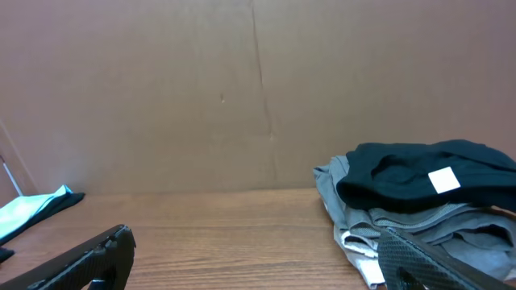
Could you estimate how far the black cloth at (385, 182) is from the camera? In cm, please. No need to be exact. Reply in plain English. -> The camera's distance to the black cloth at (385, 182) comes out to 36 centimetres.
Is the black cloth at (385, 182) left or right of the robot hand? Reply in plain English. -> With the gripper as reference, the black cloth at (385, 182) sits to the right.
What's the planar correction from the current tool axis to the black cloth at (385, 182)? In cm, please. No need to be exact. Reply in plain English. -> To line the gripper up with the black cloth at (385, 182) in its own frame, it should move 18 centimetres right and 13 centimetres down.
